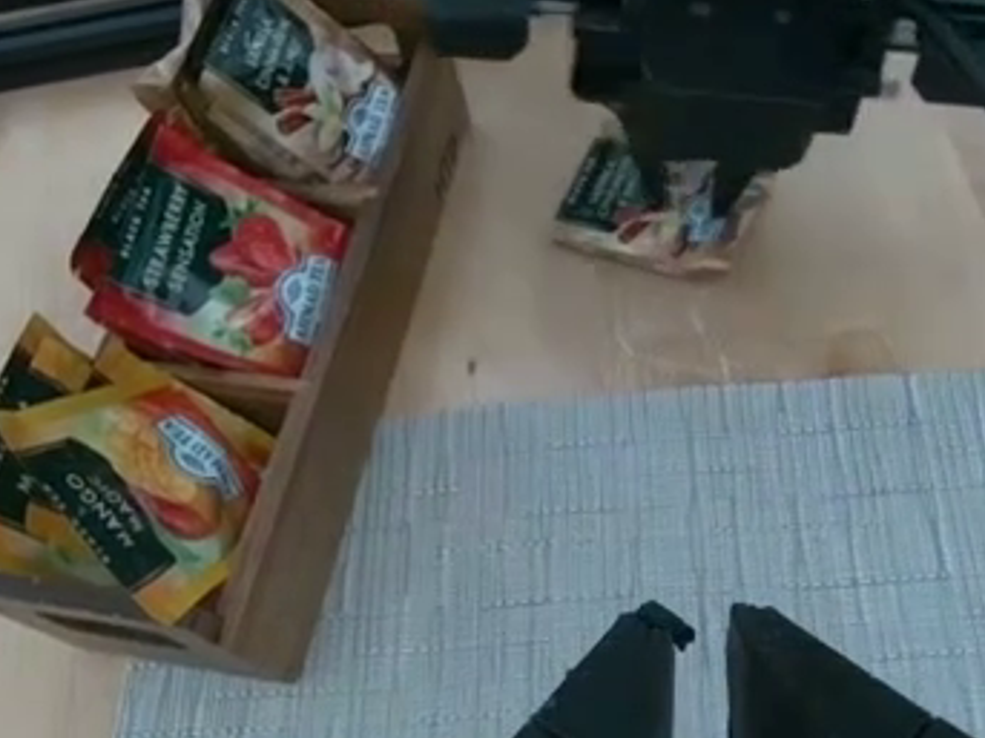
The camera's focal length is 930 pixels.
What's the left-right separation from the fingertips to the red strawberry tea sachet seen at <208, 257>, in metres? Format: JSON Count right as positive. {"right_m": -0.132}
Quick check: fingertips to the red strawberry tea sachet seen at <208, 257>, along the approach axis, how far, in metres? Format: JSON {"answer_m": 0.193}
